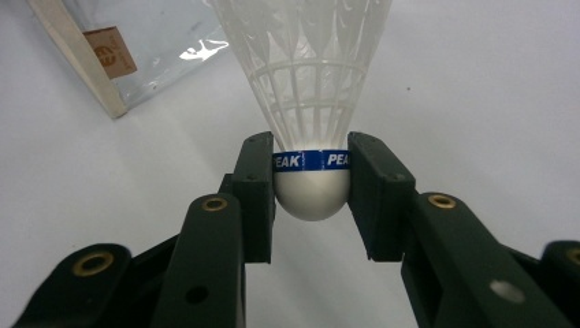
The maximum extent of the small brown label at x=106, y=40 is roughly 3 cm.
